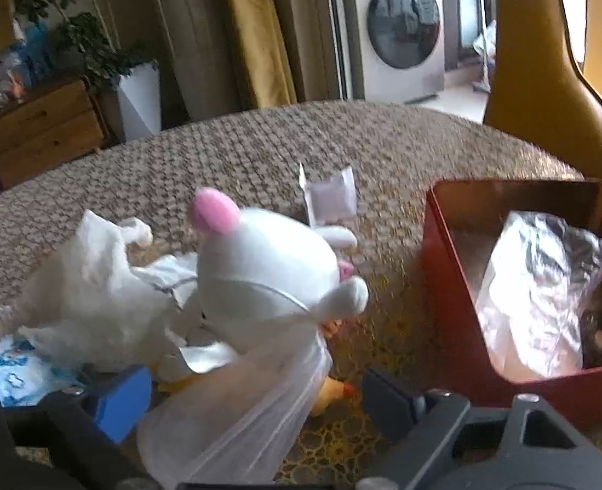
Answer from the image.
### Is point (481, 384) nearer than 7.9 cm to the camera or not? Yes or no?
No.

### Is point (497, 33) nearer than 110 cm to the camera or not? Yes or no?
Yes.

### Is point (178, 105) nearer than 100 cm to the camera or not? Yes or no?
No.

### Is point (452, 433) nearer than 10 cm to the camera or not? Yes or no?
Yes.

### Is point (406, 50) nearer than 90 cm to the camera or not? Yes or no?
No.

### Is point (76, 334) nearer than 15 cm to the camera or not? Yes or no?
No.

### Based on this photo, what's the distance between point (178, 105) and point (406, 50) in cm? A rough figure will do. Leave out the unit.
108

